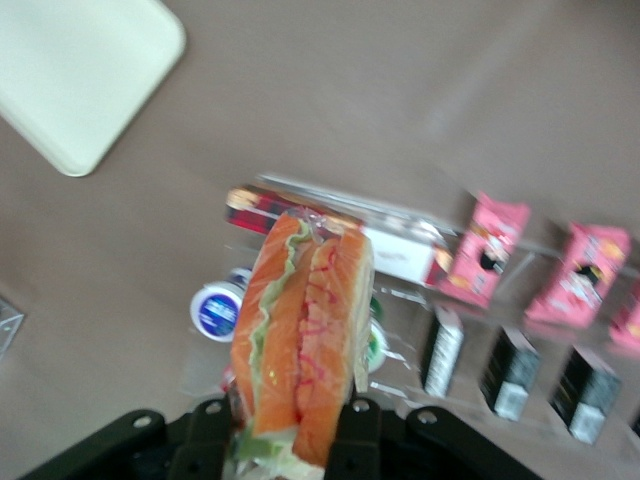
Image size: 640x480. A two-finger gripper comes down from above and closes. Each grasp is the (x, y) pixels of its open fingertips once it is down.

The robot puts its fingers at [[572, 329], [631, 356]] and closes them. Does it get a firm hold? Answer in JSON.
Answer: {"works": false, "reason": "slips"}

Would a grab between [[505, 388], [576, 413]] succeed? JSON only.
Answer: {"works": false, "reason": "finger_hits_object"}

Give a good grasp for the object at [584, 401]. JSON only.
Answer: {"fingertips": [[547, 367], [624, 380]]}

